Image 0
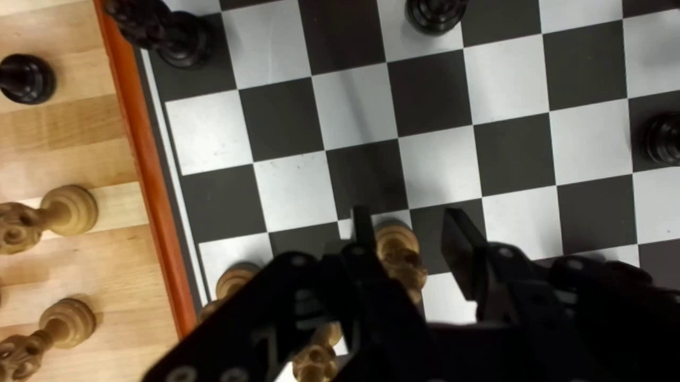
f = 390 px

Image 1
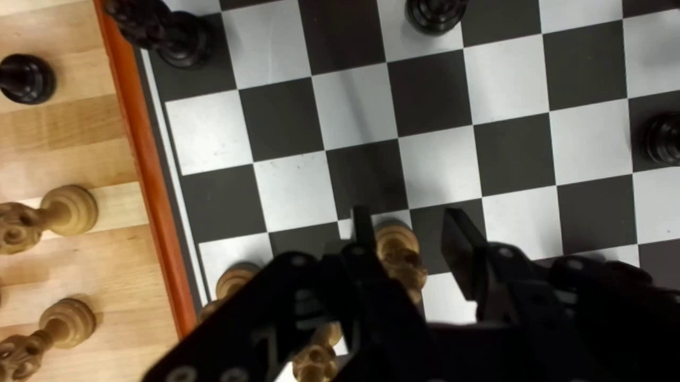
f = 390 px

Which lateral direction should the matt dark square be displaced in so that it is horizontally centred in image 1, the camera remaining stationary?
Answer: left
